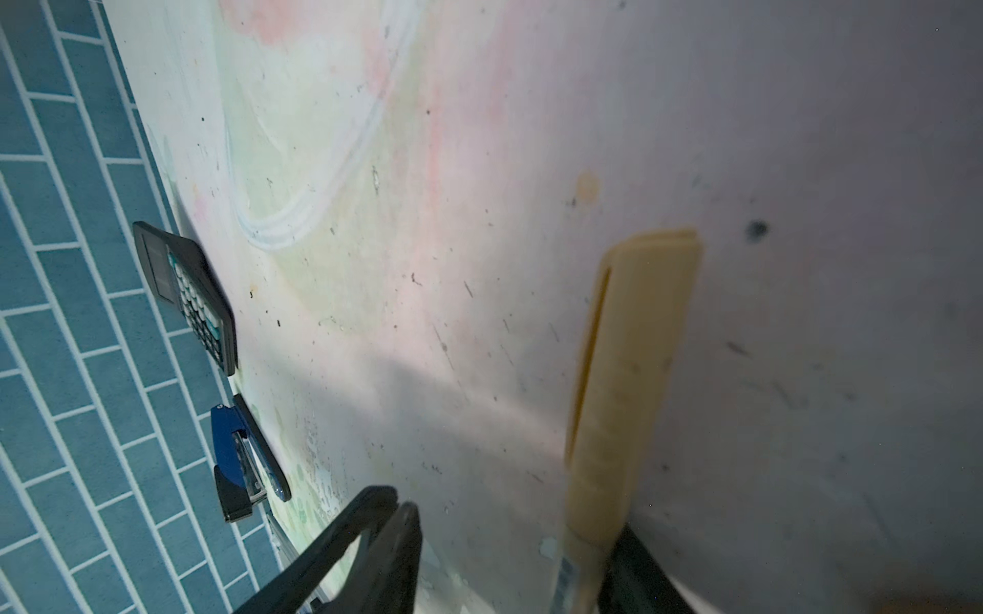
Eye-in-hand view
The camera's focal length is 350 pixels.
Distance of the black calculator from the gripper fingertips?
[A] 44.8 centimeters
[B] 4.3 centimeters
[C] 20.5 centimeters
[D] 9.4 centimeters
A
